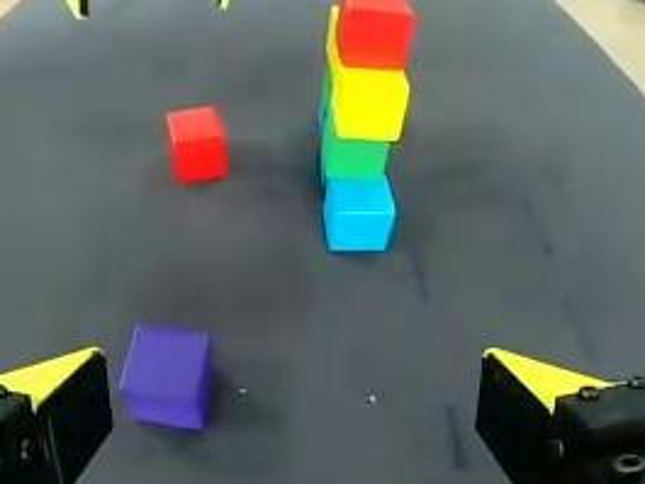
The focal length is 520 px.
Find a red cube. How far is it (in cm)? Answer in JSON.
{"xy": [195, 132], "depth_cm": 28.6}
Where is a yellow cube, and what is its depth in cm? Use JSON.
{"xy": [371, 98], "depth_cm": 23.1}
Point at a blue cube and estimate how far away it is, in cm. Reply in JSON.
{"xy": [359, 205], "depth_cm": 25.2}
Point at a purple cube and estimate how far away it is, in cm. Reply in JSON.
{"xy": [164, 383], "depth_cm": 17.0}
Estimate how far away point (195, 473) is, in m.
0.17
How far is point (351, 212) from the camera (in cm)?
25.0
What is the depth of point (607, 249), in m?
0.28
